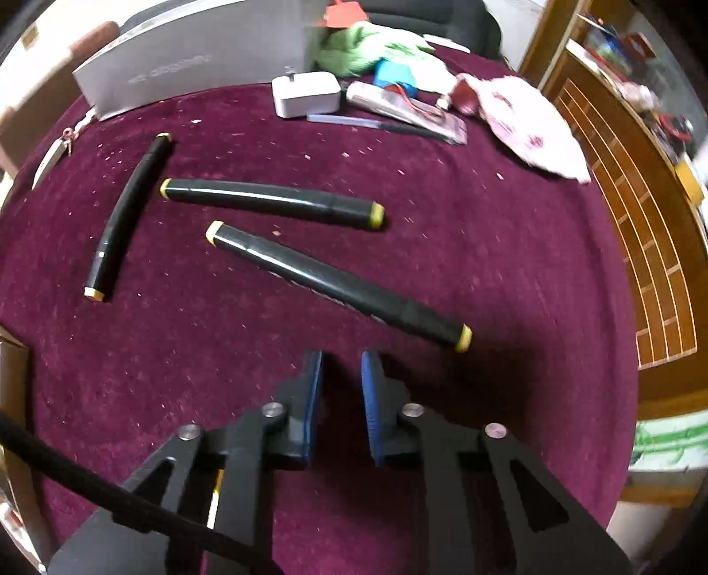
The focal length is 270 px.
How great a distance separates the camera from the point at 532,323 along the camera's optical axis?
13.6 centimetres

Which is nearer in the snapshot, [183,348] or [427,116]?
[183,348]

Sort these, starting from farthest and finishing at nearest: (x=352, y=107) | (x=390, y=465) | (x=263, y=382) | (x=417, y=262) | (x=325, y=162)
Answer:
(x=352, y=107) → (x=325, y=162) → (x=417, y=262) → (x=263, y=382) → (x=390, y=465)

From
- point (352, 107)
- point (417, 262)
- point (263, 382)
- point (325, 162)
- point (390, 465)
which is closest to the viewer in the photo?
point (390, 465)

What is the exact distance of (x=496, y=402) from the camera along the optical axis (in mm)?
121

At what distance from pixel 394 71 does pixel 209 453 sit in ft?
0.98

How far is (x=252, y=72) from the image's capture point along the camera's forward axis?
0.18 meters

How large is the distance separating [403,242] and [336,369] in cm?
7.8

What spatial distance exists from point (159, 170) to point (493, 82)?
0.30 m

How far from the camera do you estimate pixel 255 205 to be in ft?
0.47

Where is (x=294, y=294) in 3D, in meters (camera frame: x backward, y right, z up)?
(-0.137, -0.023, -0.002)

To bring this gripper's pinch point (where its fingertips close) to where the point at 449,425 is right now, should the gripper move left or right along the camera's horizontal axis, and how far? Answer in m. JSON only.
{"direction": "right", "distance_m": 0.032}

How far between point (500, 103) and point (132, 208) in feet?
0.98

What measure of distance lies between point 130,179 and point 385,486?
0.840 ft

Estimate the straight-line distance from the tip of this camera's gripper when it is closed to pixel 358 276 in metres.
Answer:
0.04

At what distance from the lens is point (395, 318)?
4.91 inches

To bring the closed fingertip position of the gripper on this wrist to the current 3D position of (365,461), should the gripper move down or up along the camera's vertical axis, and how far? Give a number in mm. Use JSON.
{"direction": "down", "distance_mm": 45}

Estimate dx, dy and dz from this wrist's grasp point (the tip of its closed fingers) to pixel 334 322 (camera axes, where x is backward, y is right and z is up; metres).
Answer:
(-0.004, -0.004, 0.021)

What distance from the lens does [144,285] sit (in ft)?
0.44

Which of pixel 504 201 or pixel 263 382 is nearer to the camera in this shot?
pixel 263 382

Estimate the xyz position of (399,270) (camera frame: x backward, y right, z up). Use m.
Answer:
(-0.144, 0.032, 0.010)

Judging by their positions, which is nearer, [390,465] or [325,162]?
[390,465]

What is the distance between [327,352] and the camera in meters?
0.13

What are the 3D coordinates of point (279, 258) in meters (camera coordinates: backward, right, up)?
(-0.129, -0.029, 0.015)

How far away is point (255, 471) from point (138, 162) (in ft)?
0.81

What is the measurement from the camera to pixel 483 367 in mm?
128

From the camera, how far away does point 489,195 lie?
0.545 ft
